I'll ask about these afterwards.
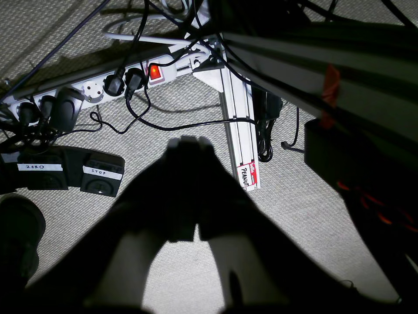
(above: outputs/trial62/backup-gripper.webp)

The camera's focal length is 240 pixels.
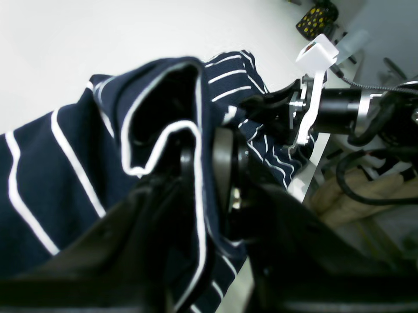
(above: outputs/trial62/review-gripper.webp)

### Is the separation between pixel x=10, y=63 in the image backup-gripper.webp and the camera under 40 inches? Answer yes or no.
yes

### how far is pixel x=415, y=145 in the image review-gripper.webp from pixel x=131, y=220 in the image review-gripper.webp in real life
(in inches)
12.3

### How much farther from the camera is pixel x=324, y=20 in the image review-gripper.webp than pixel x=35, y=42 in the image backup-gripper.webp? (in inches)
15.4

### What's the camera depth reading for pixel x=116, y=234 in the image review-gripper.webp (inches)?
2.5

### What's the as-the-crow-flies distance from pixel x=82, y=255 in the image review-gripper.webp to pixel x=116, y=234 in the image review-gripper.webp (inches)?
0.4

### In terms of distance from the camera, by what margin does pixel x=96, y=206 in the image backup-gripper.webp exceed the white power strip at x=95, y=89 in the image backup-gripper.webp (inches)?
6.2

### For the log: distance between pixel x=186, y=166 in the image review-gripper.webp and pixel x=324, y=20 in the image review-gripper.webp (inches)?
36.9

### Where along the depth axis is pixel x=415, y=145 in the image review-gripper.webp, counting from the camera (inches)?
10.1

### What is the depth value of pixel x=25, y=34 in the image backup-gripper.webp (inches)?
15.8

